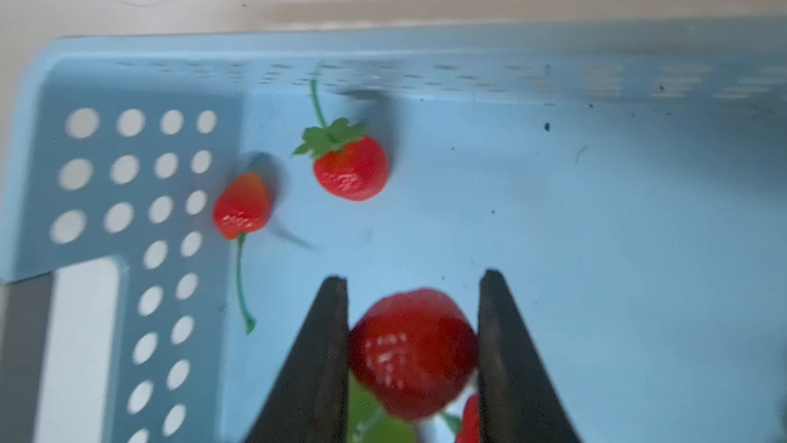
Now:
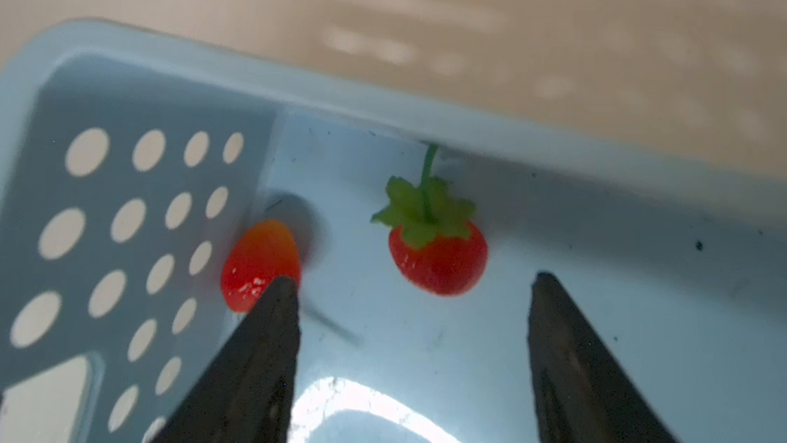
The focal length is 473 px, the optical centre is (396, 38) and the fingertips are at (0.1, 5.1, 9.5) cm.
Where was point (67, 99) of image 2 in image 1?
[61, 90]
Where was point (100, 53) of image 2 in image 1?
[77, 55]
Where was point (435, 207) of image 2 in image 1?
[336, 134]
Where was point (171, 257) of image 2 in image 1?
[168, 198]
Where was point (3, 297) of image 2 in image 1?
[42, 211]
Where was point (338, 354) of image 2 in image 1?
[305, 260]
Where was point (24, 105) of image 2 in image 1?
[32, 95]
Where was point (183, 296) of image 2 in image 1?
[187, 229]
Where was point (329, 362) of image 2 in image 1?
[300, 267]
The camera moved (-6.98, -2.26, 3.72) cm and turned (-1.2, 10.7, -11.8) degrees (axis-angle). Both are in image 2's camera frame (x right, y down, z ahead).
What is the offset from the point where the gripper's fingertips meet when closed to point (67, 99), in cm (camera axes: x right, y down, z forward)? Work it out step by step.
In image 1: (61, 90)
Lens distortion: small
Without the rotation = (61, 90) rotated by (1.2, -10.7, 11.8) degrees = (-97, -4)
Shift in x = -97 - 67 = -164 px
Pixels from centre = -97 - 396 = -493 px
Depth = (focal length * move right - pixels from centre * move ahead) / shift = (473 * (-6.98) - (-493) * 3.72) / (-164) = (-3301.54 - (-1833.96)) / (-164) = -1467.58 / (-164) = 8.9 cm
Right of the camera = (x - centre x) * depth / focal length = (67 - 396) * 8.9 / 473 = -6.2 cm
Down from the camera = (y - centre y) * depth / focal length = (99 - 38) * 8.9 / 473 = 1.1 cm
Offset = (right, down, depth) - fingertips = (-6.2, 1.1, 8.9) - (0.1, 5.1, 9.5) = (-6.3, -4.0, -0.6) cm
Is that point where the fingertips would close? no
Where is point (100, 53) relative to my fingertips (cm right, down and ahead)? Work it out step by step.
In image 1: (77, 55)
Lens distortion: small
Without the rotation = (77, 55) rotated by (1.2, -10.7, 11.8) degrees = (-67, -40)
Shift in x = -67 - 100 = -167 px
Pixels from centre = -67 - 396 = -463 px
Depth = (focal length * move right - pixels from centre * move ahead) / shift = (473 * (-6.98) - (-463) * 3.72) / (-167) = (-3301.54 - (-1722.36)) / (-167) = -1579.18 / (-167) = 9.5 cm
Right of the camera = (x - centre x) * depth / focal length = (100 - 396) * 9.5 / 473 = -5.9 cm
Down from the camera = (y - centre y) * depth / focal length = (53 - 38) * 9.5 / 473 = 0.3 cm
Offset = (right, down, depth) - fingertips = (-5.9, 0.3, 9.5) - (0.1, 5.1, 9.5) = (-6.0, -4.8, 0.0) cm
Is that point where the fingertips would close? no
